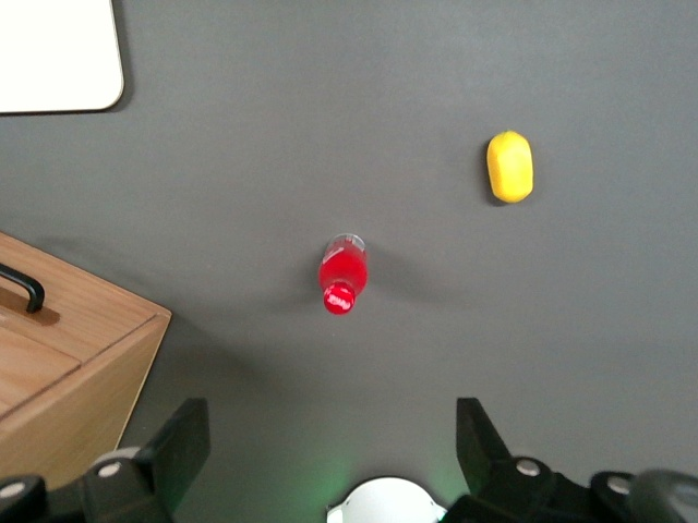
Identify whichever of the spot at (434, 274) and the red cap at (338, 295) lies farther from the camera.
The spot at (434, 274).
Is the spot at (442, 159) located more distant from the camera compared to the spot at (356, 488)?
No.
At what distance from the camera does the spot at (357, 376) appear?
Approximately 0.589 m.
Next, the distance between the red cap at (338, 295) and the spot at (369, 366).
Approximately 0.247 m.
How far is the spot at (658, 181) from me, looking through this camera?
Approximately 0.521 m.
